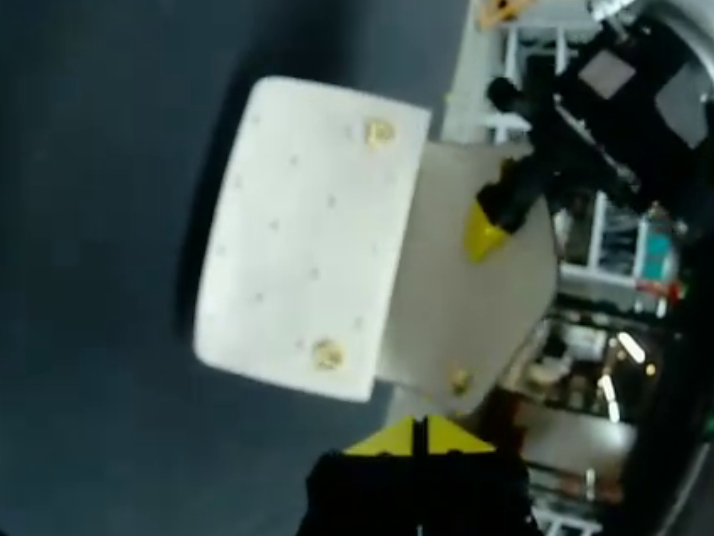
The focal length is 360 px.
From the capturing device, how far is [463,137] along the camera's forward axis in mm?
2483

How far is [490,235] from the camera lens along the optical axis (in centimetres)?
20.8

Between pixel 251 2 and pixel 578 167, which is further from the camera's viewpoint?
pixel 251 2

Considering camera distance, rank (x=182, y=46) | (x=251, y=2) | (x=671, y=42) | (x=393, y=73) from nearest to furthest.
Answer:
1. (x=671, y=42)
2. (x=182, y=46)
3. (x=251, y=2)
4. (x=393, y=73)

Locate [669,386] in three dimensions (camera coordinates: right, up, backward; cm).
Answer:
(282.8, -110.5, -222.5)

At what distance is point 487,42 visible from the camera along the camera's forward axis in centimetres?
251.4

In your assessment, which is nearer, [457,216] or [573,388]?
[457,216]

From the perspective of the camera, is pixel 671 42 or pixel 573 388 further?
pixel 573 388

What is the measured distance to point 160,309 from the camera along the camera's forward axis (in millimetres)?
237

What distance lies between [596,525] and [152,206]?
375.9 centimetres

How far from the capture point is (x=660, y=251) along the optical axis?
188.4cm

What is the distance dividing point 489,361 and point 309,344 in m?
0.114

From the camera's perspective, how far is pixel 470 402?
212 millimetres

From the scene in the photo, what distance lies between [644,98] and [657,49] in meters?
0.033

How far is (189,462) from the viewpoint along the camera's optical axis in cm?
26.4

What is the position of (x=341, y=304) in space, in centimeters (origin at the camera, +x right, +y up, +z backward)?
(-1.0, -2.2, -22.3)

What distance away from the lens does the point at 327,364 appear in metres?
0.222

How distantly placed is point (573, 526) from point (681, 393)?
64.17 inches

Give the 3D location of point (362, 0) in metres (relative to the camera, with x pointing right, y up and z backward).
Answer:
(-0.008, 0.305, -0.328)

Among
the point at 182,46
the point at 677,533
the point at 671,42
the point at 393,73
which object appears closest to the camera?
the point at 671,42

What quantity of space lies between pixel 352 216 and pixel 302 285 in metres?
0.053

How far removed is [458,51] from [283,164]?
1.652 ft

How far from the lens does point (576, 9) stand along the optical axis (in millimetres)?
2188
